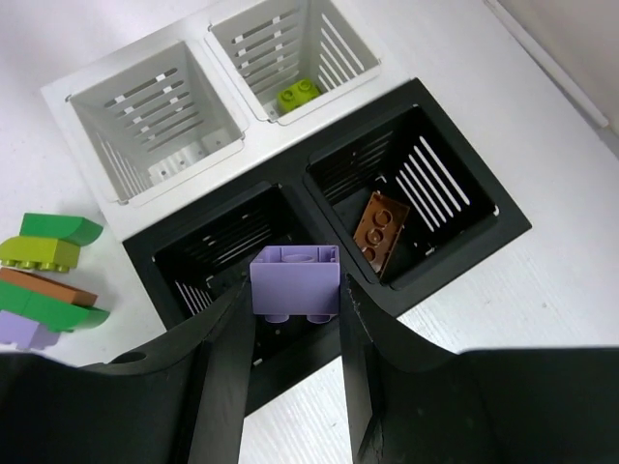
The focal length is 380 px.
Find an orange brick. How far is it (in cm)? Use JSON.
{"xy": [381, 232], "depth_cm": 29.2}
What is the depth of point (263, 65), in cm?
28.7
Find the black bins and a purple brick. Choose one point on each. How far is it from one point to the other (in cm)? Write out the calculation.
Black bins: at (468, 159), depth ≈ 20.8 cm
Purple brick: at (294, 280), depth ≈ 13.5 cm
Gap in the image plane ≈ 10.8 cm
Depth gap = 20.8 − 13.5 = 7.3 cm
Distance = √(gap in the image plane² + depth gap²) = √(10.8² + 7.3²) = 13.0 cm
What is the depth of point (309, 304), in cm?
13.6
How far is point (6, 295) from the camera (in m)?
0.284
